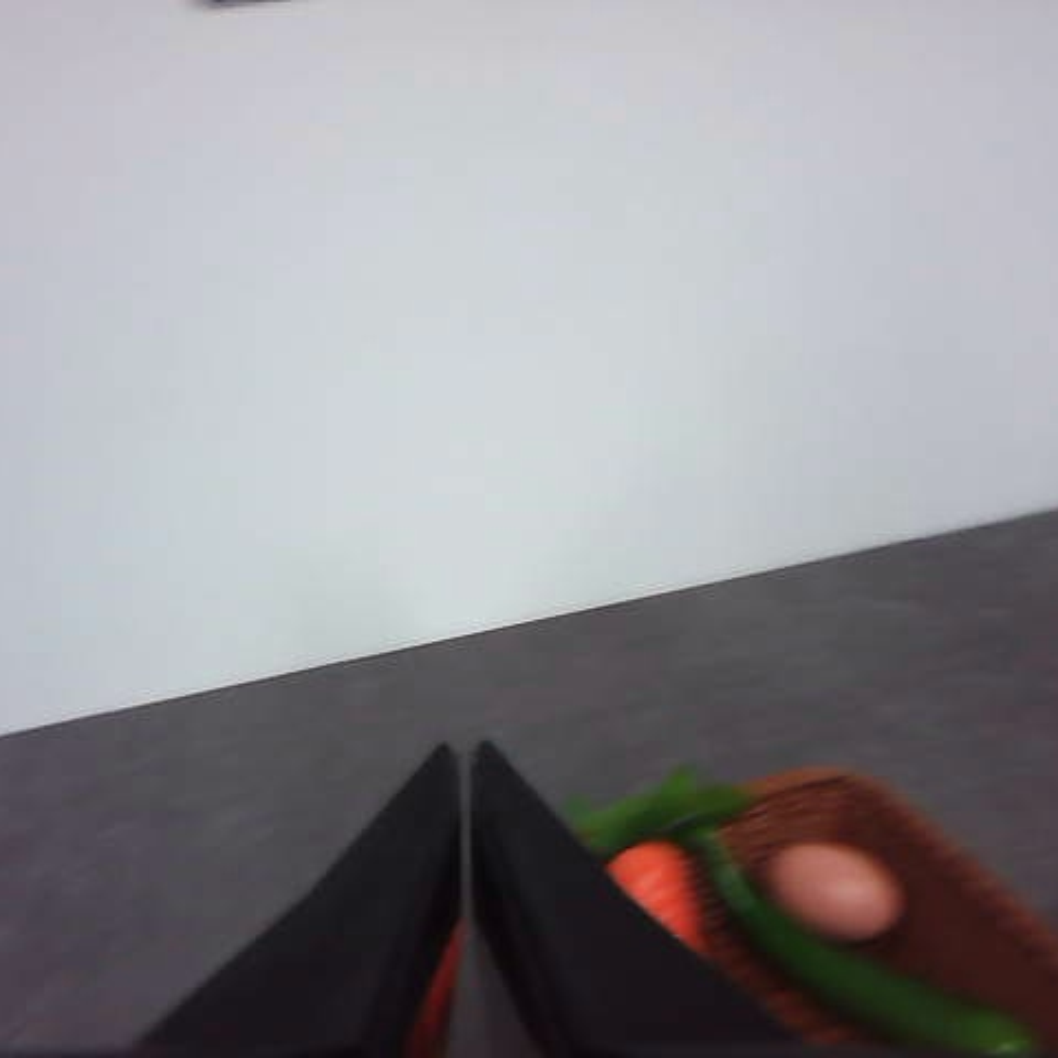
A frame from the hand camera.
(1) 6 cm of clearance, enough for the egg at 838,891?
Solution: yes
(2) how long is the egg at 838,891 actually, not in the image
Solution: It measures roughly 6.0 cm.
